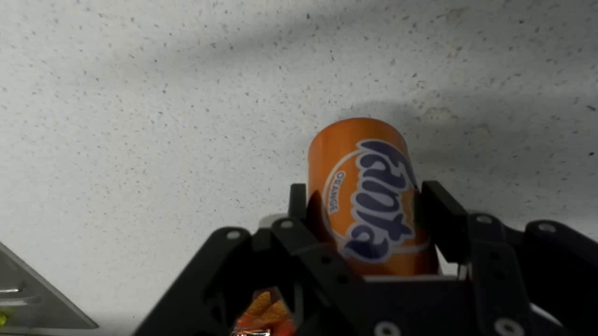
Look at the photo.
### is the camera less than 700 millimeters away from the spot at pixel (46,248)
Yes.

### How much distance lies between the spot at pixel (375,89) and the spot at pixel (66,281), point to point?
They're about 489 millimeters apart.

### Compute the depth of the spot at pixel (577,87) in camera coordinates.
Approximately 196 millimeters.

